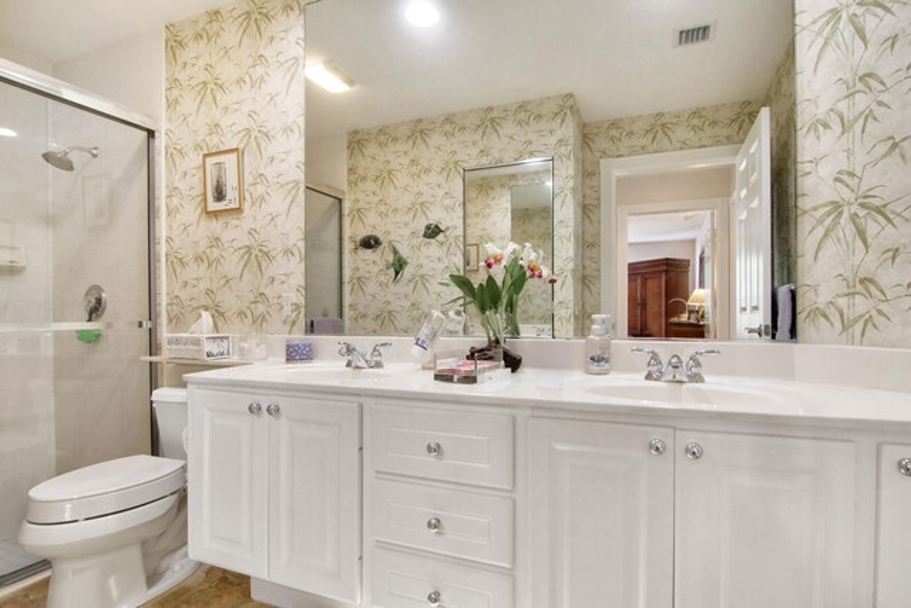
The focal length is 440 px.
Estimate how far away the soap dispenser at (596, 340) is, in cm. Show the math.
Endpoints: (598, 314), (597, 374)
True span ≈ 18.9 cm
Span in the image = √((598 − 597)² + (374 − 314)²) = 60 px
Depth = focal length × true span ÷ span in the image = 440 × 18.9 ÷ 60 = 138.6 cm
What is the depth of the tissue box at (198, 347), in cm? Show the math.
Endpoints: (164, 346), (232, 347)
True span ≈ 28.6 cm
Span in the image = √((232 − 164)² + (347 − 346)²) = 68 px
Depth = focal length × true span ÷ span in the image = 440 × 28.6 ÷ 68 = 185.1 cm
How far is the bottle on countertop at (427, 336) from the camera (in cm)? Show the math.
Endpoints: (440, 311), (416, 356)
True span ≈ 17.6 cm
Span in the image = √((440 − 416)² + (356 − 311)²) = 51 px
Depth = focal length × true span ÷ span in the image = 440 × 17.6 ÷ 51 = 151.8 cm
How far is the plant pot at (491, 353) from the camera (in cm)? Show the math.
Endpoints: (470, 348), (521, 363)
True span ≈ 17.7 cm
Span in the image = √((521 − 470)² + (363 − 348)²) = 53 px
Depth = focal length × true span ÷ span in the image = 440 × 17.7 ÷ 53 = 146.9 cm
